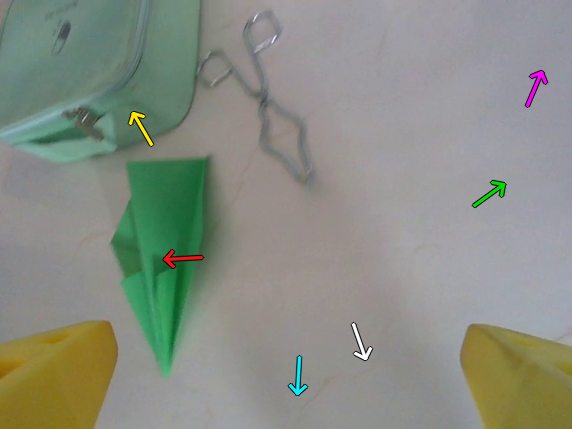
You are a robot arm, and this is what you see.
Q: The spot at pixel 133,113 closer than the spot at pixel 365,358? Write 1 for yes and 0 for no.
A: 0
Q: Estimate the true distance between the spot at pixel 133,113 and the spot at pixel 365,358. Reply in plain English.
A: Around 31.8 cm.
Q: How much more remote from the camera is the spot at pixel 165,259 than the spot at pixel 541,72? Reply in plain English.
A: Depth difference is 7.4 cm.
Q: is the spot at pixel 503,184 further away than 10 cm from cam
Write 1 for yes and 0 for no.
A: 1
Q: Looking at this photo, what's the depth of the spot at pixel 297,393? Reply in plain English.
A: I'd say 25.9 cm.
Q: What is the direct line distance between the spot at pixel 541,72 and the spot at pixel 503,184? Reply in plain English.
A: It comes to 8.6 cm.
